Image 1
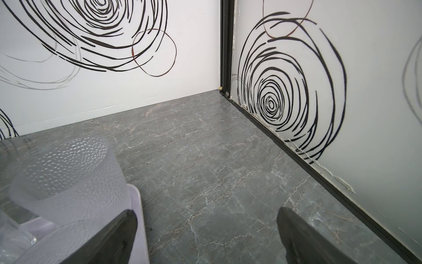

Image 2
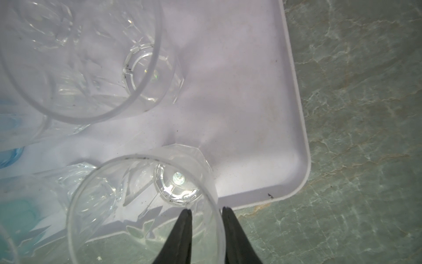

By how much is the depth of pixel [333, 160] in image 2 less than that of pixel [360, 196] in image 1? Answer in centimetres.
7.4 centimeters
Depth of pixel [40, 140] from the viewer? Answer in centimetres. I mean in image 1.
34.9 centimeters
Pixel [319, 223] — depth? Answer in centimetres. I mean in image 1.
17.8 centimeters
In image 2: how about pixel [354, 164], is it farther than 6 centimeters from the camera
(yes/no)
yes
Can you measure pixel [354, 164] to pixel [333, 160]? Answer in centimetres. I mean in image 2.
2.2 centimeters
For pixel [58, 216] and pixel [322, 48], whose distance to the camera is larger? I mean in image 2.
pixel [58, 216]
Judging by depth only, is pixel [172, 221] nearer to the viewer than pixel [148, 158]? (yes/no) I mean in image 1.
yes
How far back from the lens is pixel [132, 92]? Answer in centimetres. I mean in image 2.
15.8 centimeters
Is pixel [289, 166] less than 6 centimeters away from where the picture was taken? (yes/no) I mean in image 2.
no
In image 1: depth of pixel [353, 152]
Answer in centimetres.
22.4 centimeters
